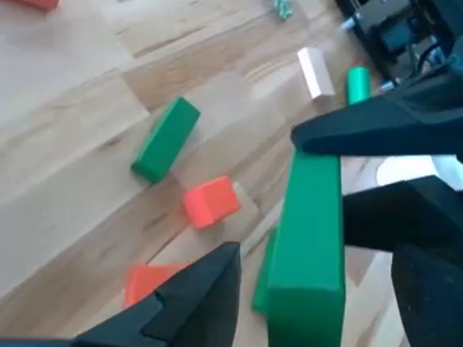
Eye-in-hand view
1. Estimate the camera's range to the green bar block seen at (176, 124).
I'd say 32.8 centimetres.
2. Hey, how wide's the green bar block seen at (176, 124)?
That'd be about 2.5 centimetres.
